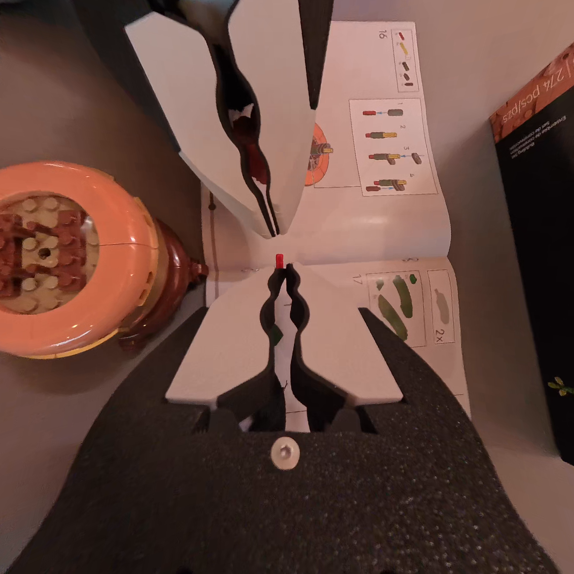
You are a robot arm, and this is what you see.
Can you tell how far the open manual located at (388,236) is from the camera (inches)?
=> Looks like 6.9 in.
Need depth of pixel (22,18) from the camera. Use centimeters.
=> Roughly 17.6 cm from the viewpoint.
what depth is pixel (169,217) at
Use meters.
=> The depth is 0.169 m.
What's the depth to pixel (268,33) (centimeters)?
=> The camera is 8.7 cm from pixel (268,33).
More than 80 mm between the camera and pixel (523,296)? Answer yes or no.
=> yes
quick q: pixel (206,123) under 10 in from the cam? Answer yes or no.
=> yes
